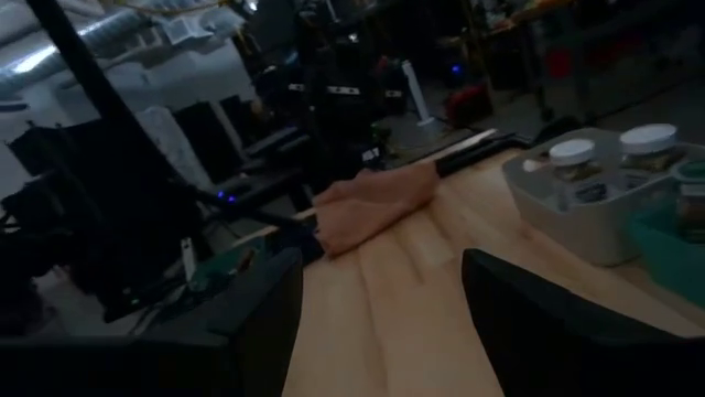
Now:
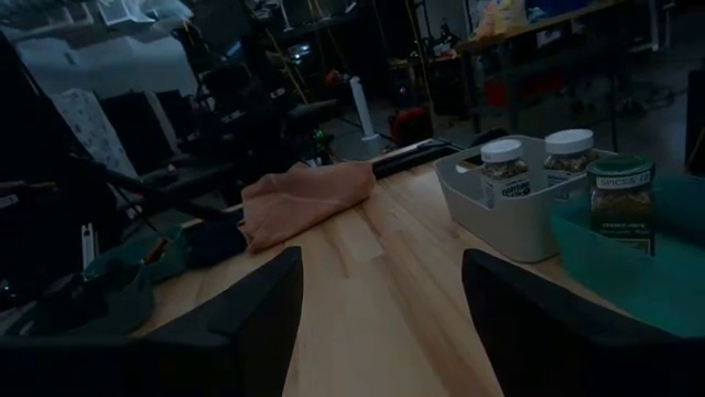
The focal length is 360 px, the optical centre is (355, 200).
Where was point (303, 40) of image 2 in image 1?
[350, 30]
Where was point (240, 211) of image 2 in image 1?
[313, 218]
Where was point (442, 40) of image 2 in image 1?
[495, 9]
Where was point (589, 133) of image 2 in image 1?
[672, 130]
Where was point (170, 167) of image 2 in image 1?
[242, 174]
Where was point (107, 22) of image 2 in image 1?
[173, 42]
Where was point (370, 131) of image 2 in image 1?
[426, 115]
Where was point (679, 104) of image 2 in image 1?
out of view
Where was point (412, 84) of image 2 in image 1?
[465, 60]
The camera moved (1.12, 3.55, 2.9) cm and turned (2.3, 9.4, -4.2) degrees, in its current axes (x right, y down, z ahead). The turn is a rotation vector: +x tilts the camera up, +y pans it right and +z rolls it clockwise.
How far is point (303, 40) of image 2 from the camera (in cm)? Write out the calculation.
In image 1: (350, 30)
Lens distortion: small
Without the rotation = (350, 30) rotated by (-2.3, -9.4, 4.2) degrees = (303, 43)
Shift in y = 43 - 40 = 3 px, too small to triangulate
Depth by eye: about 341.4 cm
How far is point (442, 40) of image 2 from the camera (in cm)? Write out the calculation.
In image 1: (495, 9)
Lens distortion: small
Without the rotation = (495, 9) rotated by (-2.3, -9.4, 4.2) degrees = (441, 44)
Shift in y = 44 - 40 = 4 px, too small to triangulate
Depth by eye: about 354.7 cm
